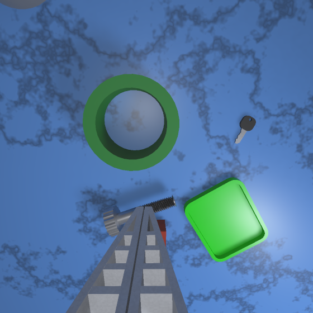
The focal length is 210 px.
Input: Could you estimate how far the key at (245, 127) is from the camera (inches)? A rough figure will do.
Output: 11 in
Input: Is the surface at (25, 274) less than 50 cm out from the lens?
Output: yes
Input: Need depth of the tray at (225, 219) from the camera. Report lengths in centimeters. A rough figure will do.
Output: 31 cm
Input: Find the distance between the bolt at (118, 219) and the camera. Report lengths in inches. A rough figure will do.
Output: 11 in
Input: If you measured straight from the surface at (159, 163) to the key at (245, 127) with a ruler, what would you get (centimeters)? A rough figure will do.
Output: 12 cm
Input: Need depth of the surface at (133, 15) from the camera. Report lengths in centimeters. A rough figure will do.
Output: 25 cm
